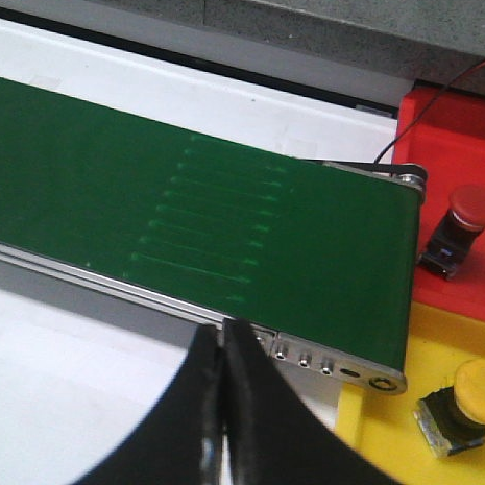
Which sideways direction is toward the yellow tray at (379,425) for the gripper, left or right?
Right
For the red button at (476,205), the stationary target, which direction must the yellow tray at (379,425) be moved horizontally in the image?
Right
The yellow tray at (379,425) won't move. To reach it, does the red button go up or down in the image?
Down
